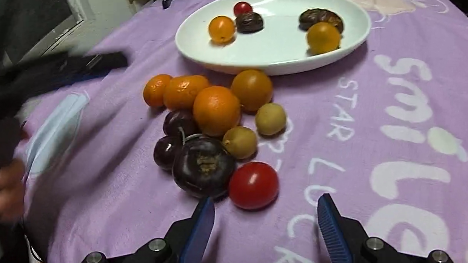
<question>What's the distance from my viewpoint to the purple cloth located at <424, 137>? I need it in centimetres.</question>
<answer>17 centimetres</answer>
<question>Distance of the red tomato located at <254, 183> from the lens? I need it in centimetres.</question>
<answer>14 centimetres</answer>
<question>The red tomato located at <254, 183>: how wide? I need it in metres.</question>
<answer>0.03 metres</answer>
